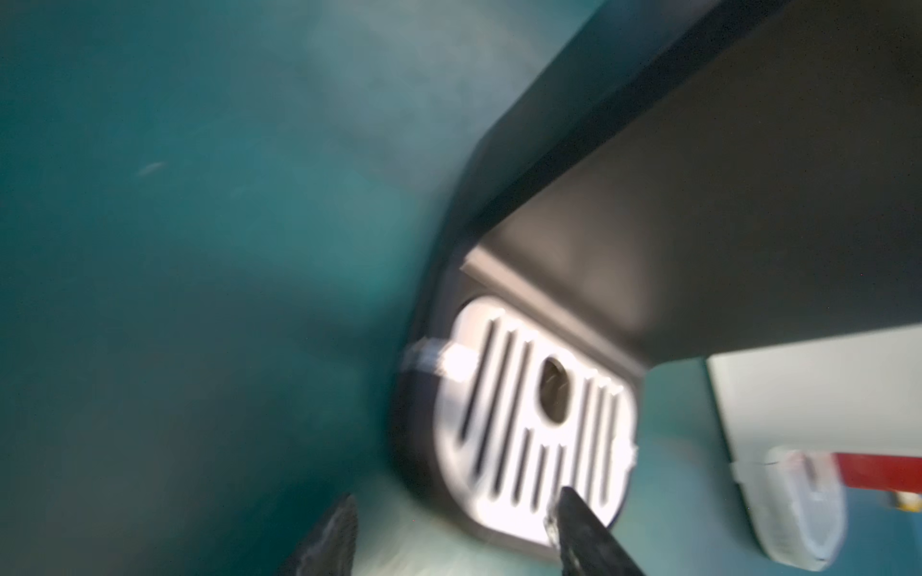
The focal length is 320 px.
> Looking at the image, does the drip tray at (533, 413) sit to the right of the end effector?
yes
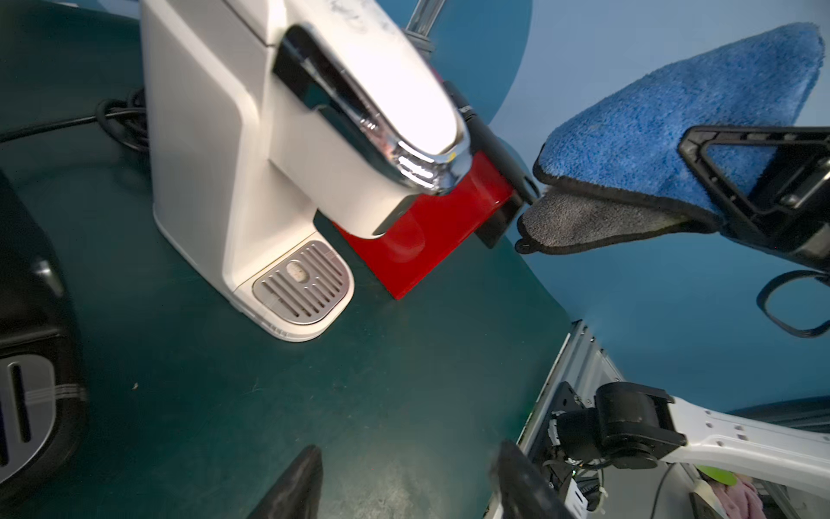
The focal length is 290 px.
> Looking at the image, does the drip tray at (304, 287) sit to the right of the end effector?
no
